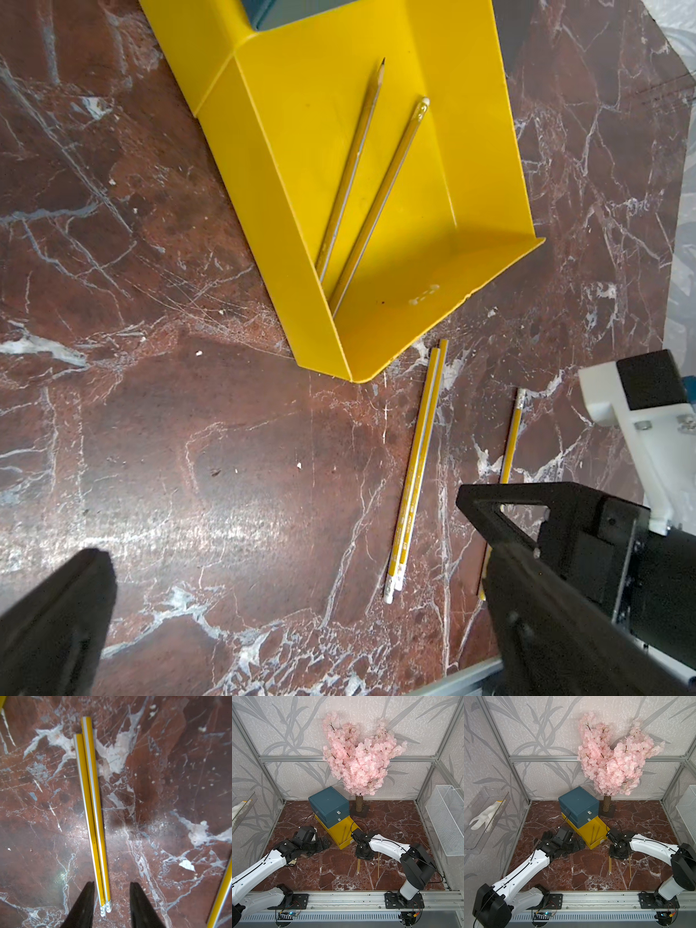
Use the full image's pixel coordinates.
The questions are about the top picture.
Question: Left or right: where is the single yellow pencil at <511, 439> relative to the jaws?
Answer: right

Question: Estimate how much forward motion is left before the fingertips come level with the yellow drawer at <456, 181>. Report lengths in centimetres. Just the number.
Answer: 26.4

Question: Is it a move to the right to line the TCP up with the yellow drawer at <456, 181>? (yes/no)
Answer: yes

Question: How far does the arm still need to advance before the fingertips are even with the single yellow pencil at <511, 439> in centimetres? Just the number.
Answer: 23.8

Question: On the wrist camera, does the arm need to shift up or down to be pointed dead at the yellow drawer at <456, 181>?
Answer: up

